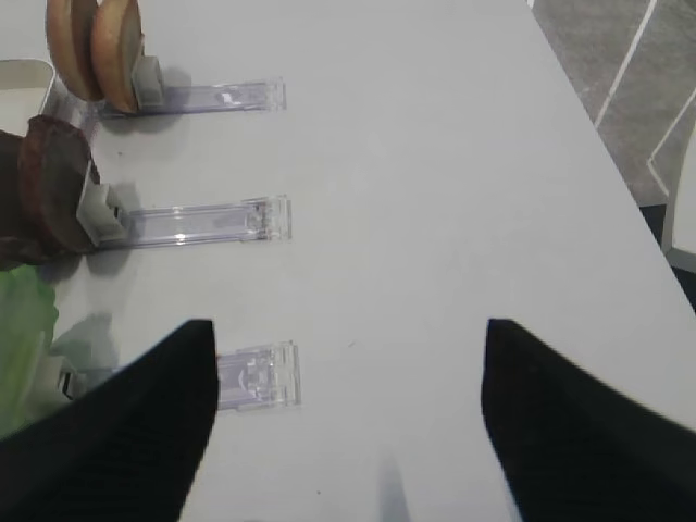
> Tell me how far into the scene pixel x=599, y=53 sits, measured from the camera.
Somewhere near 1.827 meters.
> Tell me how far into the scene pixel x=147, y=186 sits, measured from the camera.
Somewhere near 0.386 meters.
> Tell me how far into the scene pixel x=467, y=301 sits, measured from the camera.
Somewhere near 0.339 meters.
